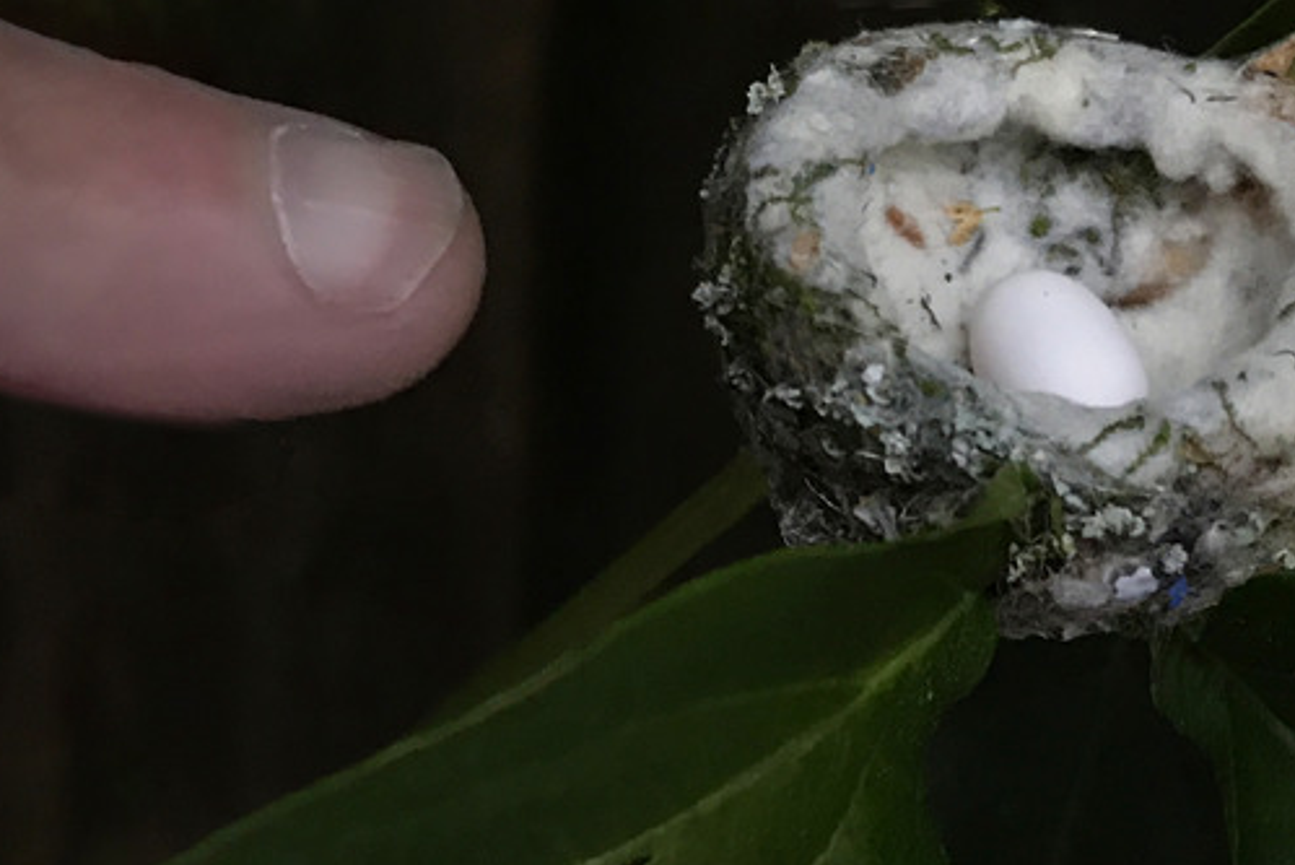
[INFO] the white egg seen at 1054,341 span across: 0.7 centimeters
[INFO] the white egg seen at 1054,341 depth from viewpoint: 14.4 centimeters
